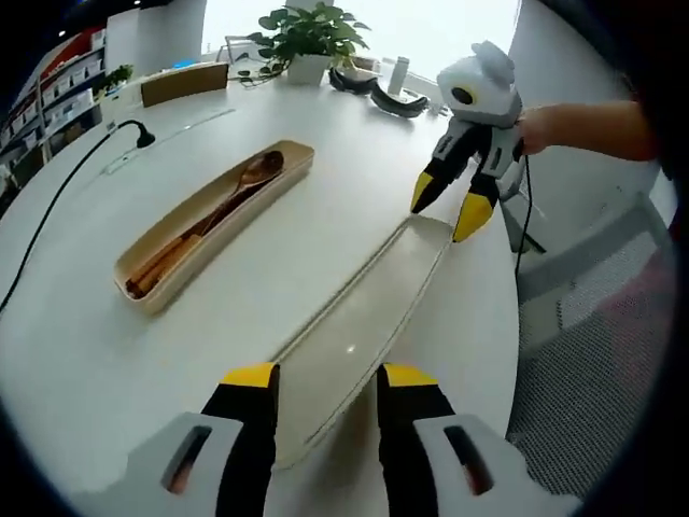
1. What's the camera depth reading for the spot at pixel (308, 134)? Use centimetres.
approximately 33.0 centimeters
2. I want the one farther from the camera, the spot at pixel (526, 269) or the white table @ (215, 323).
the spot at pixel (526, 269)
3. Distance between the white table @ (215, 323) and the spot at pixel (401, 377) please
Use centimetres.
approximately 11.6 centimeters
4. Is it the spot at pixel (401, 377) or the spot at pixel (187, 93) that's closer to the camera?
the spot at pixel (401, 377)
